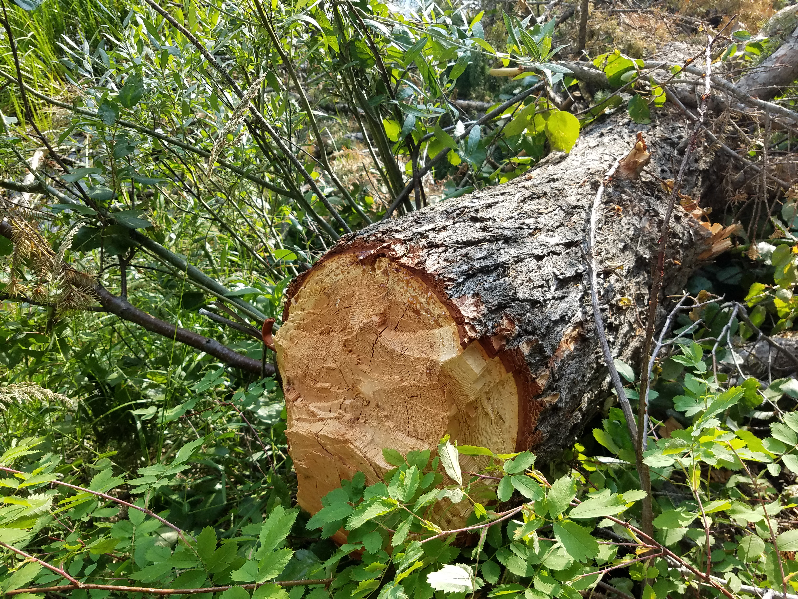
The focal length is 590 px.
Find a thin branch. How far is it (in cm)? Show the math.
Location: (596, 304)
Opposite edges: (615, 160), (634, 443)
Span in the image = √((634 − 615)² + (443 − 160)²) = 284 px
True span ≈ 43.5 cm
Distance = focal length × true span ÷ span in the image = 590 × 43.5 ÷ 284 = 90.4 cm
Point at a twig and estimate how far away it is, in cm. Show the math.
Location: (659, 286)
Opposite edges: (647, 533), (711, 38)
Span in the image = √((711 − 647)² + (533 − 38)²) = 499 px
True span ≈ 70.4 cm
Distance = focal length × true span ÷ span in the image = 590 × 70.4 ÷ 499 = 83.2 cm
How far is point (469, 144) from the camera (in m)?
1.363
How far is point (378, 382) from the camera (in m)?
0.928
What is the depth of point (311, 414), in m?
1.014
